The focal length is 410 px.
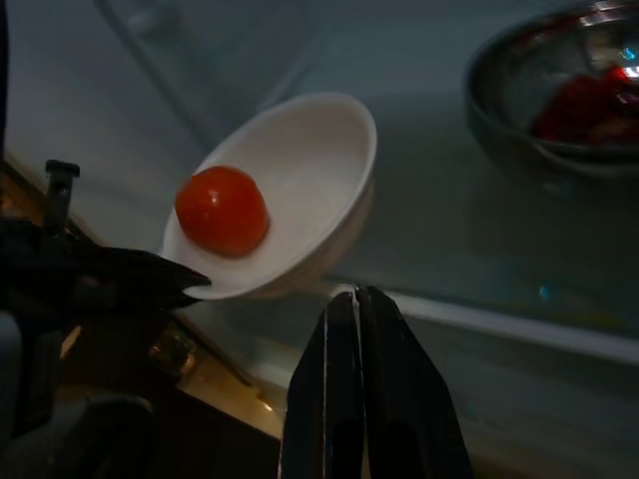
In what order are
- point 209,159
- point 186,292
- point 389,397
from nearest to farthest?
1. point 389,397
2. point 186,292
3. point 209,159

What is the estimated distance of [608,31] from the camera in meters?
0.246

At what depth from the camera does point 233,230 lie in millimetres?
250

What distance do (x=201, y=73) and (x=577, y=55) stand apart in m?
0.303

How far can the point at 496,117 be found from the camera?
25.6cm

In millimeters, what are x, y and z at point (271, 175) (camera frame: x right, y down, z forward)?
(-36, -44, 297)

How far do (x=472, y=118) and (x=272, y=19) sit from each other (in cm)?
29.6

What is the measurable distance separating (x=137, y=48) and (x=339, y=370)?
0.343 metres

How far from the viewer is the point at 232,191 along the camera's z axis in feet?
0.806

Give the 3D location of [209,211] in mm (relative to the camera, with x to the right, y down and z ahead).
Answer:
(-66, -14, 242)

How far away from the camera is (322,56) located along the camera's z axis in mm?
512

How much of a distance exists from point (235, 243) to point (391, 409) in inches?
7.92

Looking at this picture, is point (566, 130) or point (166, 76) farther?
point (166, 76)

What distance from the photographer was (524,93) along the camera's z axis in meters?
0.258

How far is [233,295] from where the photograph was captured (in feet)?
0.690

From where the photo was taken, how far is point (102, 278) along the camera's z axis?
198 millimetres

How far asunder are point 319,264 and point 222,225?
0.248 ft

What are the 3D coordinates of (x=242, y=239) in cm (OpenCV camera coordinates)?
(-4.9, 0.3, 25.5)

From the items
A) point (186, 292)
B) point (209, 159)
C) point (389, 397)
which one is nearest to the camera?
point (389, 397)

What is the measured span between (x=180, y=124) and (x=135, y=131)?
44 mm

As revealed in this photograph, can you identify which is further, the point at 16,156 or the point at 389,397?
the point at 16,156

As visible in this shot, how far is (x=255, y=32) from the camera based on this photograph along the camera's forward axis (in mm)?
427

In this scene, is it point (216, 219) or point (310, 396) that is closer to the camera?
point (310, 396)
